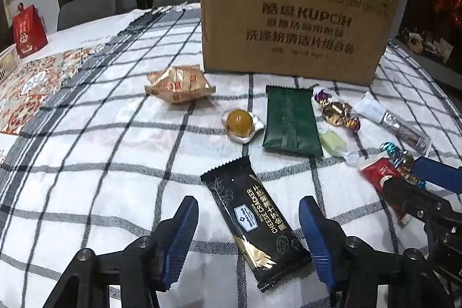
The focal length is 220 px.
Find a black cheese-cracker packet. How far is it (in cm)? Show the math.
Position in the image: (254, 215)
Endpoints: (231, 233), (278, 208)
Span in the image = √((278 − 231)² + (233 − 208)²) = 53 px
True span ≈ 3.5 cm
Depth = focal length × true span / span in the image = 220 × 3.5 / 53 = 14.5 cm
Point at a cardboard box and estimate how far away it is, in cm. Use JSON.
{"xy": [297, 35], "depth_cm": 22.4}
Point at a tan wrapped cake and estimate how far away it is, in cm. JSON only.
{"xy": [177, 84], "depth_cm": 19.9}
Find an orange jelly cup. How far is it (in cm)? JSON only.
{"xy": [239, 123], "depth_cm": 19.1}
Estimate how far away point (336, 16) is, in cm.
20.1
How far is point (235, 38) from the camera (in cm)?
22.9
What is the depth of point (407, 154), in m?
0.172
